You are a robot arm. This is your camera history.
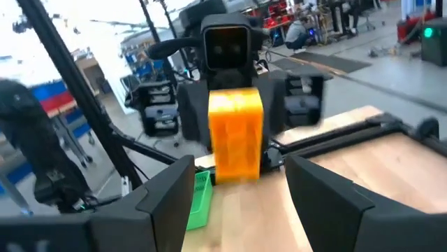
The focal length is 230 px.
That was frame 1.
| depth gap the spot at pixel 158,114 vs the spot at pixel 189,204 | 140 mm |
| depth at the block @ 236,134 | 124 mm |
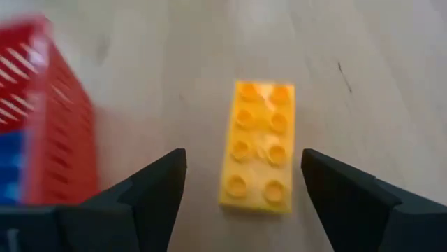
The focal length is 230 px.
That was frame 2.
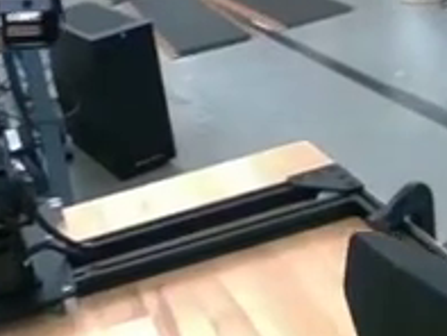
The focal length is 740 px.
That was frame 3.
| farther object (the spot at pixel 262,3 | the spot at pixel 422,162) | the spot at pixel 262,3 |
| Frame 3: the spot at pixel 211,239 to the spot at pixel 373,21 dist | 3475 mm |
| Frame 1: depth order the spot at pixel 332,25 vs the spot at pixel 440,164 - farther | the spot at pixel 332,25 |
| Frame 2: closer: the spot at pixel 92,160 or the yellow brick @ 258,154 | the yellow brick @ 258,154 |
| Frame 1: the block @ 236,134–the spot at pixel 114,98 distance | 5835 mm |
